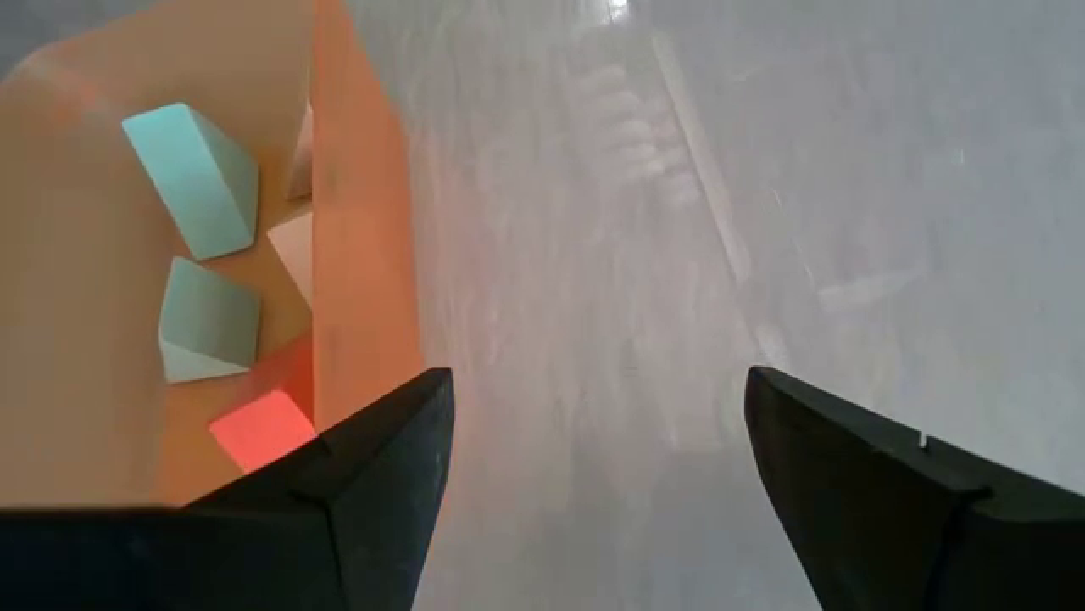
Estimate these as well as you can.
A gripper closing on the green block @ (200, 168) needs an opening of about 3.6 cm.
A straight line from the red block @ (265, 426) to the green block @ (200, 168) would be 11.1 cm long.
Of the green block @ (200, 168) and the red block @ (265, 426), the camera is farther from the green block.
